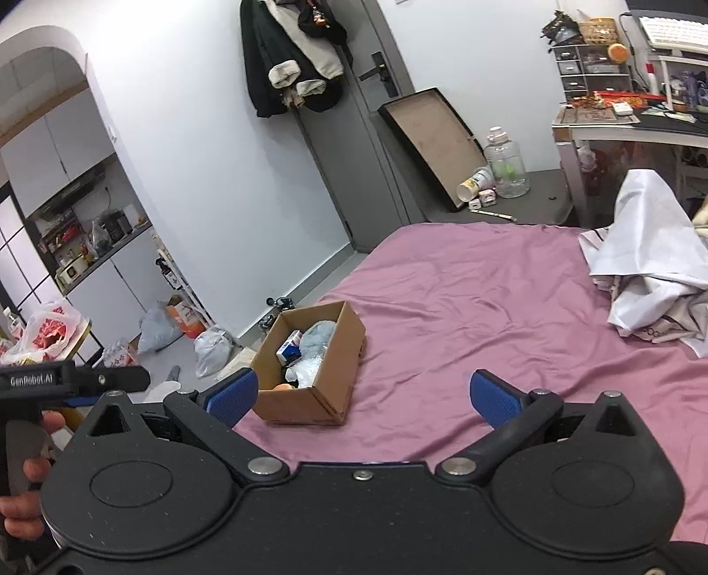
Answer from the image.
Is it the cardboard box at 323,404 or the pink sheet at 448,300 that's farther from the camera?
the pink sheet
will need to grip the cardboard box at 323,404, how wide is it
19 centimetres
How far is the cardboard box at 323,404 located from the pink sheet at 448,300?
31 centimetres
